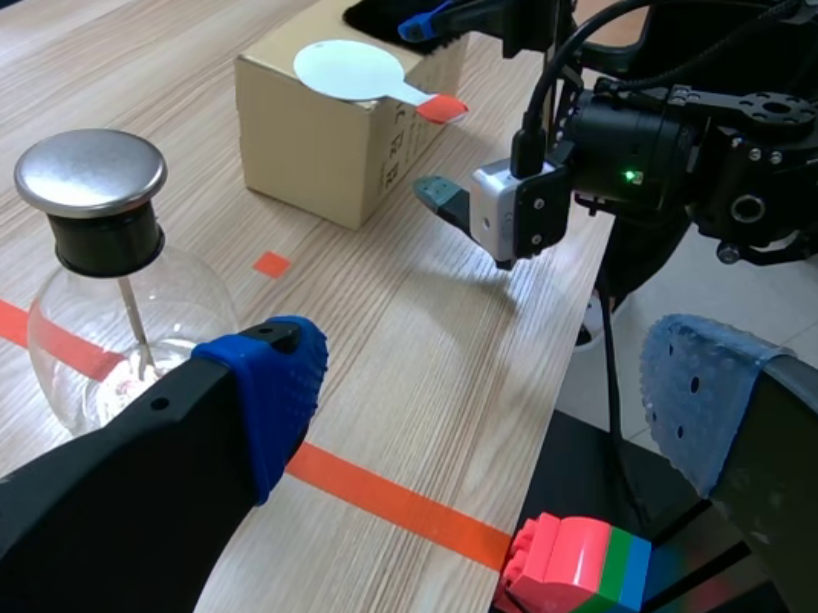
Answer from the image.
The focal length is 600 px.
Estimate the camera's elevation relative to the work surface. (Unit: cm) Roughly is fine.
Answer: 30 centimetres.
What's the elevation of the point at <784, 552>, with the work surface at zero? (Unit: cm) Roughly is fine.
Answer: 22 centimetres.
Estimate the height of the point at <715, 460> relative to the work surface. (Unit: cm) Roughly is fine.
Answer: 21 centimetres.
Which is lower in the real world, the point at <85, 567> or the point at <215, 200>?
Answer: The point at <215, 200>.
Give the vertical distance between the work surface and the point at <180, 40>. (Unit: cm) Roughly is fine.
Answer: 0 centimetres.
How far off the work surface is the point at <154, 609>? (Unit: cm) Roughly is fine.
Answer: 21 centimetres.
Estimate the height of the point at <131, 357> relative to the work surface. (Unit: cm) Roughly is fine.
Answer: 8 centimetres.
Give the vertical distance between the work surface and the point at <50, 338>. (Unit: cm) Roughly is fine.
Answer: 8 centimetres.
